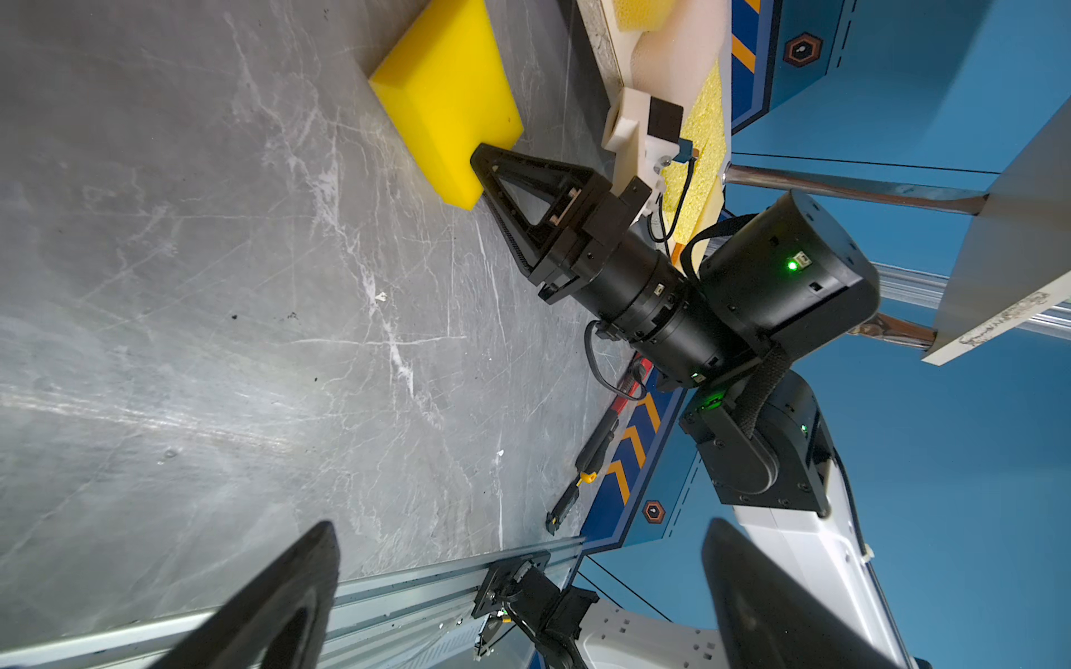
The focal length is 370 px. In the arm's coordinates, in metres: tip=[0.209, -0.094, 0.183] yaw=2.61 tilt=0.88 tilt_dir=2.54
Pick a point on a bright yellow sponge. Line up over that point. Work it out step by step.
Bright yellow sponge: at (440, 85)
Spot straight below the gripper: (249, 320)
Gap right in the picture ≈ 0.109 m
Gap up in the picture ≈ 0.097 m
Picture right, in the arm's axes = (cos(yaw), sin(yaw)) = (cos(2.61), sin(2.61)) = (-0.862, 0.507)
Picture up, in the arm's axes = (-sin(yaw), cos(yaw)) = (-0.507, -0.862)
Move = gap right × picture right + gap up × picture up = 0.109 × (-0.862, 0.507) + 0.097 × (-0.507, -0.862) = (-0.143, -0.028) m
New position = tip + move = (0.209, -0.094) + (-0.143, -0.028) = (0.066, -0.122) m
Length of the move = √((-0.143)² + (-0.028)²) = 0.146 m
Already lined up (within 0.02 m)? 0.146 ≥ 0.02, so no
